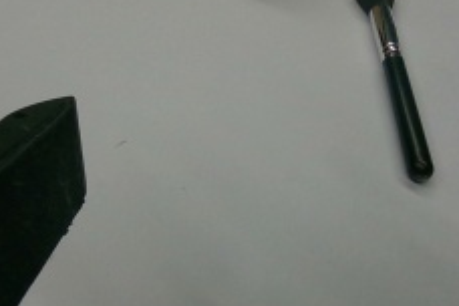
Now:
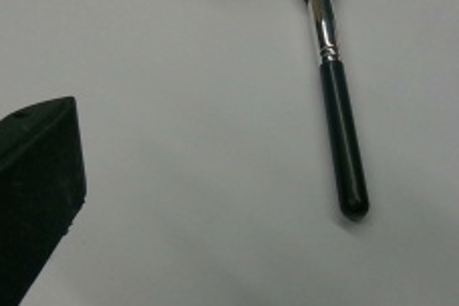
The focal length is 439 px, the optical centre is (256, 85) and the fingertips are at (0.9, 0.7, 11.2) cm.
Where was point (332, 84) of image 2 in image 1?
[395, 76]
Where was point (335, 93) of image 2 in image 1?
[398, 83]
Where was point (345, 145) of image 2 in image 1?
[408, 122]
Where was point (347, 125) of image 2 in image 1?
[410, 108]
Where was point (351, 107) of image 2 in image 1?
[413, 94]
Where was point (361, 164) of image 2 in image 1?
[424, 136]
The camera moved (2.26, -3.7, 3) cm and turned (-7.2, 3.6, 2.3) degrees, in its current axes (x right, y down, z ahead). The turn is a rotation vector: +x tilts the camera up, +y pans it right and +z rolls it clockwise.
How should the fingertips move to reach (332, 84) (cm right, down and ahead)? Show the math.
Match in image 1: (395, 76)
Lens distortion: small
Corrected for the turn = (395, 76) rotated by (7.2, -3.6, -2.3) degrees = (365, 16)
Shift in y = 16 − 84 = -68 px
Pixels from centre = 16 − 85 = -69 px
Depth = (focal length × move down − pixels from centre × move ahead) ÷ shift = (439 × (-3.7) − (-69) × 3) ÷ (-68) = (-1624.3 − (-207)) ÷ (-68) = -1417.3 ÷ (-68) = 20.8 cm
Right of the camera = (x − centre x) × depth ÷ focal length = (332 − 256) × 20.8 ÷ 439 = 3.6 cm
Down from the camera = (y − centre y) × depth ÷ focal length = (84 − 85) × 20.8 ÷ 439 = 0.0 cm
Offset = (right, down, depth) − fingertips = (3.6, 0.0, 20.8) − (0.9, 0.7, 11.2) = (2.7, -0.7, 9.6) cm
If I closed now, would that point be between the fingertips? no
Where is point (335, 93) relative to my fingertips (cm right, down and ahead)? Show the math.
Match in image 1: (398, 83)
Lens distortion: small
Corrected for the turn = (398, 83) rotated by (7.2, -3.6, -2.3) degrees = (368, 23)
Shift in y = 23 − 93 = -70 px
Pixels from centre = 23 − 85 = -62 px
Depth = (focal length × move down − pixels from centre × move ahead) ÷ shift = (439 × (-3.7) − (-62) × 3) ÷ (-70) = (-1624.3 − (-186)) ÷ (-70) = -1438.3 ÷ (-70) = 20.5 cm
Right of the camera = (x − centre x) × depth ÷ focal length = (335 − 256) × 20.5 ÷ 439 = 3.7 cm
Down from the camera = (y − centre y) × depth ÷ focal length = (93 − 85) × 20.5 ÷ 439 = 0.4 cm
Offset = (right, down, depth) − fingertips = (3.7, 0.4, 20.5) − (0.9, 0.7, 11.2) = (2.8, -0.3, 9.3) cm
If I closed now, would that point be between the fingertips? no
